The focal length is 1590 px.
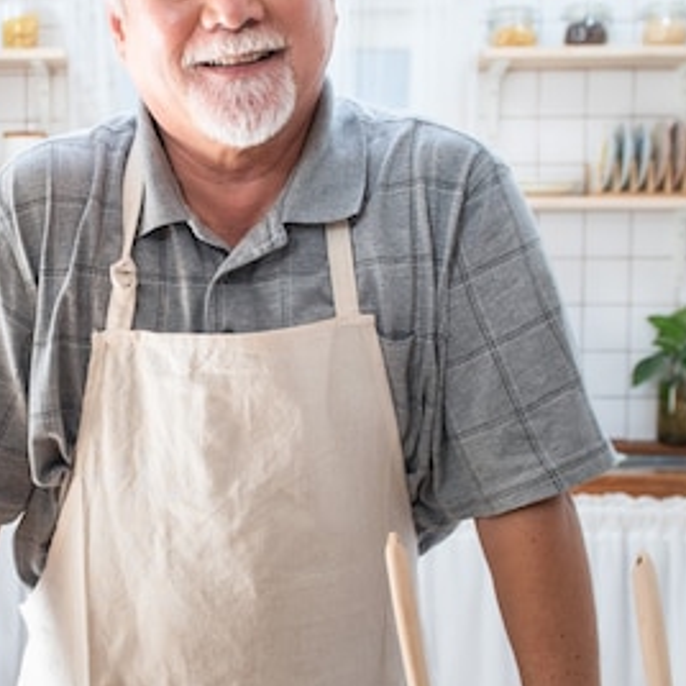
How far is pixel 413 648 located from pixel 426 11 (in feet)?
10.7

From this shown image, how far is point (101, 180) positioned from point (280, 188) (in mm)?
181

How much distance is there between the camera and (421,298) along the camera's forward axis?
1561 mm

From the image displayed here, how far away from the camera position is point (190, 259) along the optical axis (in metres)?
1.59

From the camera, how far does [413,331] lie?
5.12 feet

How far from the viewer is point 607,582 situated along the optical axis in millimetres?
3450

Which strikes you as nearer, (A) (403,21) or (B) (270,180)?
(B) (270,180)

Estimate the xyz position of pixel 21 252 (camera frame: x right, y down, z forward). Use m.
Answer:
(-0.32, -0.09, 1.57)

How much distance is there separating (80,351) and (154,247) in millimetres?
129

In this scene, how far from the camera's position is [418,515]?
1642 mm

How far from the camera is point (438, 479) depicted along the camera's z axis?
160 cm

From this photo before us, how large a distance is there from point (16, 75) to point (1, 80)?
4cm

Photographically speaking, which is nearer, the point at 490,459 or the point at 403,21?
the point at 490,459

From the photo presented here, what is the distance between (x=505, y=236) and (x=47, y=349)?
0.46m

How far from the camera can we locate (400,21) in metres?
4.11

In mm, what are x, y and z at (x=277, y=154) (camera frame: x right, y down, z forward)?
(-67, -189, 1619)

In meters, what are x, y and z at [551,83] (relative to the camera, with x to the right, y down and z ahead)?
(0.52, -0.65, 4.11)

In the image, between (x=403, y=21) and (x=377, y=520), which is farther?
(x=403, y=21)

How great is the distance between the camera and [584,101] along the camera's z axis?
4.13m

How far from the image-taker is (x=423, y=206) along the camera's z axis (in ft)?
5.15

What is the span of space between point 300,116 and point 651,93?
8.70 feet
